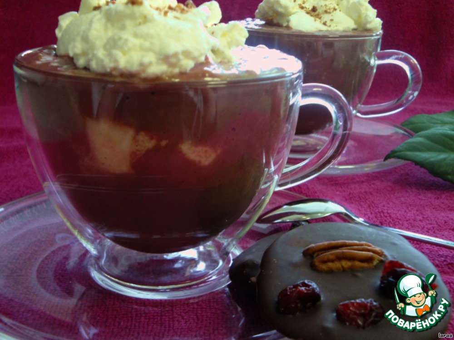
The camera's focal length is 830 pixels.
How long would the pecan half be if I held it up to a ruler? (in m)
0.026
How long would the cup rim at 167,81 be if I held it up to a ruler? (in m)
0.089
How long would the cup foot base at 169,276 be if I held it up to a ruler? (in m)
0.048
